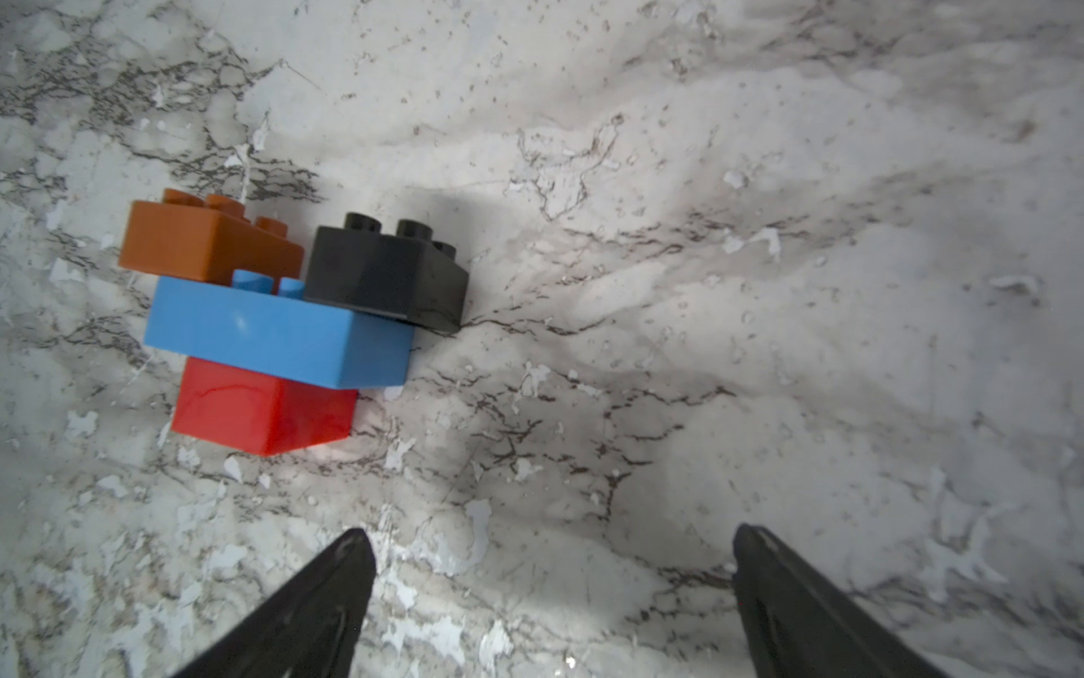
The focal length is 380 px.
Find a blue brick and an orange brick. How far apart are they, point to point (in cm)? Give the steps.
Blue brick: at (288, 337), depth ≈ 9.7 cm
Orange brick: at (189, 238), depth ≈ 10.7 cm
Difference in the image plane ≈ 4.3 cm
Depth difference = 10.7 - 9.7 = 1.0 cm
Straight-line distance = sqrt(difference in the image plane^2 + depth difference^2) = sqrt(4.3^2 + 1.0^2) = 4.4 cm
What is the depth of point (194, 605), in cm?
13.1
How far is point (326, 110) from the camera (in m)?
0.14
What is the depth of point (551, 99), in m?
0.13
